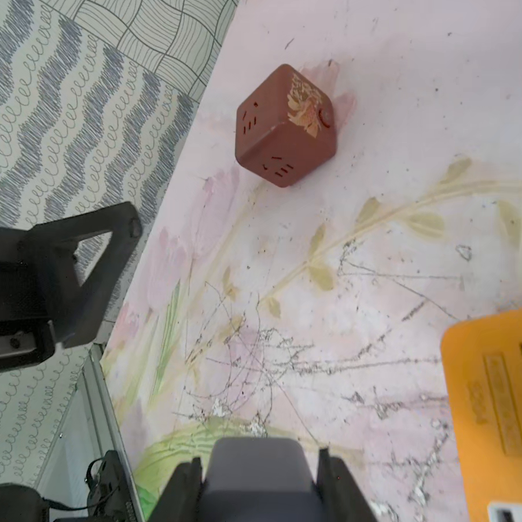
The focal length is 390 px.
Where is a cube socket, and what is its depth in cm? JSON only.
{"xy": [284, 119], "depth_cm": 26.4}
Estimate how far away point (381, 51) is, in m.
0.286
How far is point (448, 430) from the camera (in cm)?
18.3
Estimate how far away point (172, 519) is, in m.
0.072
